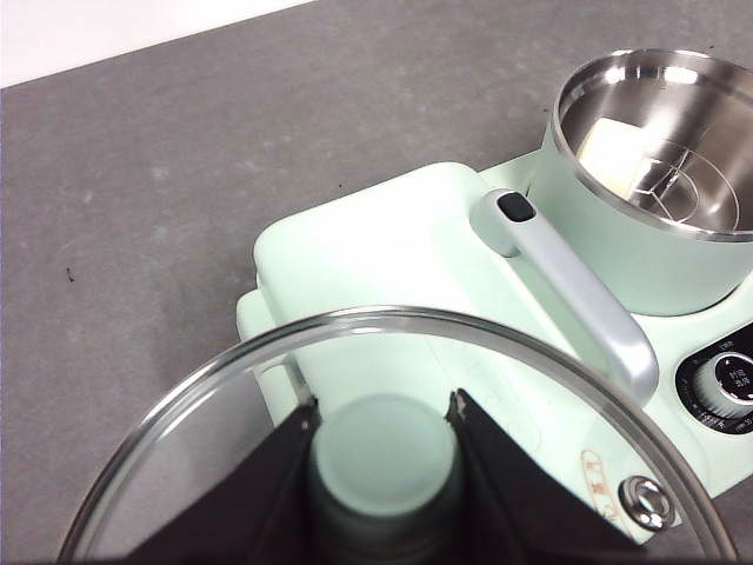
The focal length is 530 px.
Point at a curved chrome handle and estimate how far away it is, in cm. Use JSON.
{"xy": [592, 318], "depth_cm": 26.3}
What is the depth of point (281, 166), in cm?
49.7
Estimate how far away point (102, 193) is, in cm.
47.8
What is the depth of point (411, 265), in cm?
32.5
